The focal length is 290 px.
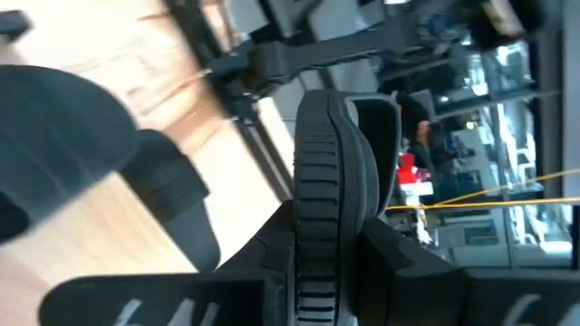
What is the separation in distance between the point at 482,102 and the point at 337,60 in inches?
137.49

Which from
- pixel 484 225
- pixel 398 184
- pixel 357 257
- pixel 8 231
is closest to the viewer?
pixel 357 257

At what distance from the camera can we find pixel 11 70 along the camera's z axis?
17.3 centimetres

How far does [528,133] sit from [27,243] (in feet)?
13.904

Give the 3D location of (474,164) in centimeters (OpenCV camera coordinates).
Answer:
(226.7, 0.3, 368.0)

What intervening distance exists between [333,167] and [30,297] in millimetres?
232

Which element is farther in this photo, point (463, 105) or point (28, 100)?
point (463, 105)

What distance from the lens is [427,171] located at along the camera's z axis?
8.566 feet

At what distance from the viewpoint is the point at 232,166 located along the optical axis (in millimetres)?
607

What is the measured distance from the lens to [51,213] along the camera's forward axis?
16.3 centimetres

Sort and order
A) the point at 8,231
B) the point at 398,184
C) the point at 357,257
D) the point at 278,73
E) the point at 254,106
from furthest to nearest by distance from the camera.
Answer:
the point at 398,184 > the point at 254,106 > the point at 278,73 > the point at 8,231 > the point at 357,257

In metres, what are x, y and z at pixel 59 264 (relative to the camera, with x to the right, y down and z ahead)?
(-0.170, 0.073, 0.209)

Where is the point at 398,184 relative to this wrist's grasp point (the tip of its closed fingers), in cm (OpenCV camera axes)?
(88.2, 15.6, 242.0)

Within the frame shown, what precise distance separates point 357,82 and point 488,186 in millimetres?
3523

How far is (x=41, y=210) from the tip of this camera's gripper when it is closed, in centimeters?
15.5

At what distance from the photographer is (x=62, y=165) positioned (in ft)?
0.570

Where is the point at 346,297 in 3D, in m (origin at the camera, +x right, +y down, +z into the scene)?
(0.014, 0.037, 0.082)

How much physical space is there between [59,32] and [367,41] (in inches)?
18.17

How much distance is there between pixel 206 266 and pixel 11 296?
303 millimetres

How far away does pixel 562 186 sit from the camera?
11.154 feet

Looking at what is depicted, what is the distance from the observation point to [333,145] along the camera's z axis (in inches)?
3.51

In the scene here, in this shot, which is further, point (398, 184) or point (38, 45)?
point (398, 184)

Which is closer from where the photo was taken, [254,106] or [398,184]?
[254,106]

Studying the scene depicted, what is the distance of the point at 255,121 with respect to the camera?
0.660m

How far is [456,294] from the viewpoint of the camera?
0.039m

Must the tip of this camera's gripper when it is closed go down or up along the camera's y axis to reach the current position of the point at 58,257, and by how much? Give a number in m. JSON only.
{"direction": "down", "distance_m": 0.049}

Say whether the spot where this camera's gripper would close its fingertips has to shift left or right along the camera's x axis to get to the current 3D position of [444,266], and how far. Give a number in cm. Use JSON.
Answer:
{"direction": "right", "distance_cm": 2.0}
